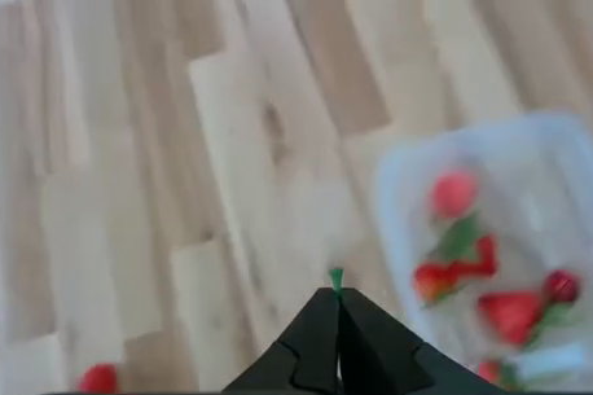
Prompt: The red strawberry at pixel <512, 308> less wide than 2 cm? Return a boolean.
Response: False

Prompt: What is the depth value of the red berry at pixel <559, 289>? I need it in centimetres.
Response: Depth: 24.4 cm.

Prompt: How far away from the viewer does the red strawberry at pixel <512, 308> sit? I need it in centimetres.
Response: Roughly 24.7 cm.

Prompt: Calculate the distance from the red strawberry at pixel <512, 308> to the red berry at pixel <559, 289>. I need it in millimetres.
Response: It comes to 30 mm.

